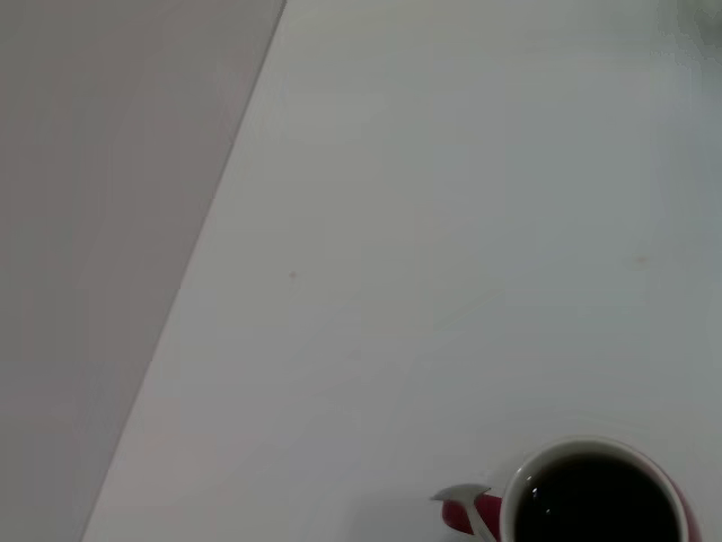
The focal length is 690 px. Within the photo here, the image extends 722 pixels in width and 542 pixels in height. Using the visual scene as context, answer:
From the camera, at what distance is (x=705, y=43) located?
508 mm

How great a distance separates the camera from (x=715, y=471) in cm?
37.4

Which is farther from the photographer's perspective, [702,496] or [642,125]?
[642,125]

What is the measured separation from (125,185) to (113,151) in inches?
1.08

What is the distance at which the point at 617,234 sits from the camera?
1.512 feet

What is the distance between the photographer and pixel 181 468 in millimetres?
509

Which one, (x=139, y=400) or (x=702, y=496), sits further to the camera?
(x=139, y=400)

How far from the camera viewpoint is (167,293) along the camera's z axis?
0.576 m

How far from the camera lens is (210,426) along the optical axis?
20.36 inches

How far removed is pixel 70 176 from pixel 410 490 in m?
0.304

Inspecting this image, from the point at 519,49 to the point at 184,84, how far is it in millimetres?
279

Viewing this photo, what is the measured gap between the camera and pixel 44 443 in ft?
1.524

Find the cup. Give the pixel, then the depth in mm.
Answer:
(598, 501), 338 mm

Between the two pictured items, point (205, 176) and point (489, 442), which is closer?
point (489, 442)

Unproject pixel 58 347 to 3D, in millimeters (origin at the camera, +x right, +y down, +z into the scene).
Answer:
(-199, 49, 468)

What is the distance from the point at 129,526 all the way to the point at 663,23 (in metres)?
0.549

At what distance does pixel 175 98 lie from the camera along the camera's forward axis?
1.850 feet

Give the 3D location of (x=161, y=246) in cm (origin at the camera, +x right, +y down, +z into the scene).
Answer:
(-15.7, -2.2, 56.4)
